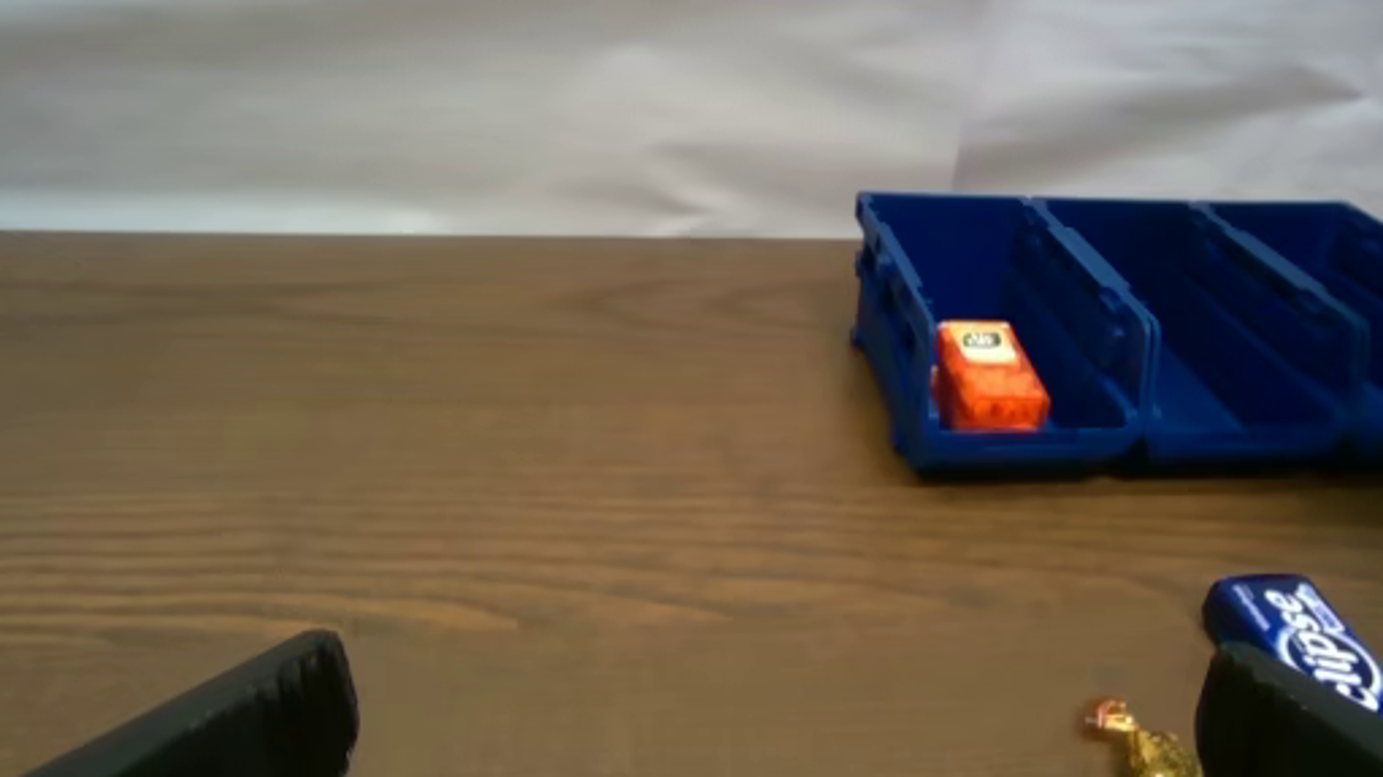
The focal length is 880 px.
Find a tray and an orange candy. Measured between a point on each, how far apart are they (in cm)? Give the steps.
Tray: pixel (1265, 437), depth ~ 39.6 cm
Orange candy: pixel (989, 377), depth ~ 39.6 cm
Difference across the image ~ 12.9 cm
Depth difference = 39.6 - 39.6 = 0.0 cm
Distance = sqrt(difference across the image**2 + depth difference**2) = sqrt(12.9**2 + 0.0**2) = 12.9 cm
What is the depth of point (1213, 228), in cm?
47.3
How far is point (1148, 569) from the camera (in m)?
0.362
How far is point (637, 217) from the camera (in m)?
0.616
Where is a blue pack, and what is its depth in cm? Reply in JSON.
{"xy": [1319, 653], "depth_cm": 29.5}
